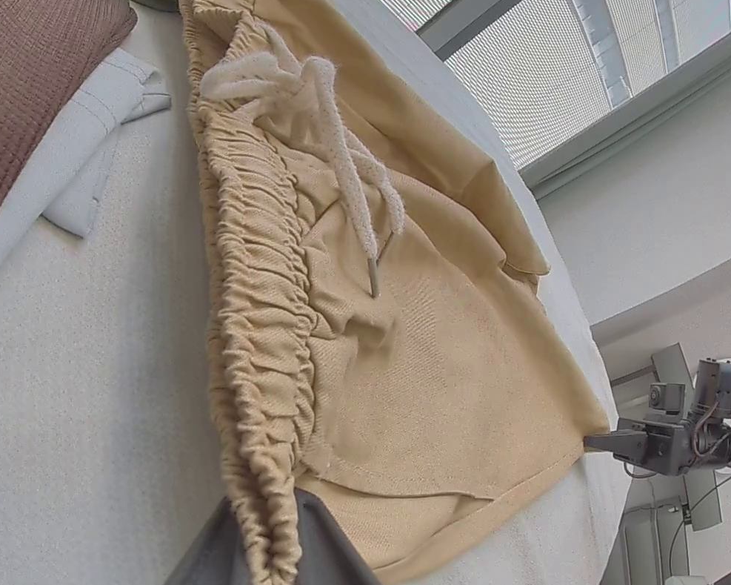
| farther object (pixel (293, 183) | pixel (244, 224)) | Pixel (293, 183). |
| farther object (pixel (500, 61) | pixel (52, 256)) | Pixel (500, 61). |
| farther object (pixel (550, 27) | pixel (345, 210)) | Pixel (550, 27). |
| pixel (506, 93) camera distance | 159.9 centimeters. |
